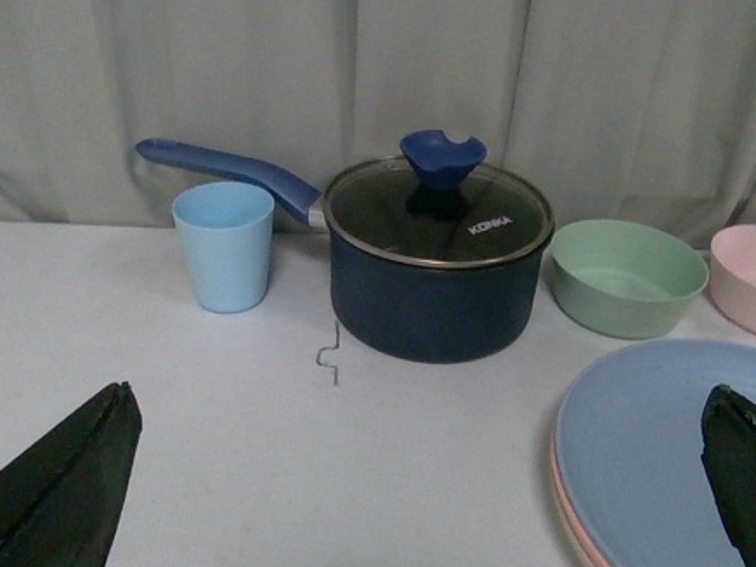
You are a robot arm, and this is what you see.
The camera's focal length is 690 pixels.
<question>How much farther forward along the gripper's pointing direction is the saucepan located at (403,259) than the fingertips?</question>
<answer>12.4in</answer>
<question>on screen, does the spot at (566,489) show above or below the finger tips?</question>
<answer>below</answer>
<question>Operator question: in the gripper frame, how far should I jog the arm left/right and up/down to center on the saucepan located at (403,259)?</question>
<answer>right by 1.2in / down by 6.6in</answer>
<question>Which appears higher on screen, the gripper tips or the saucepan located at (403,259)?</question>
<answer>the saucepan located at (403,259)</answer>
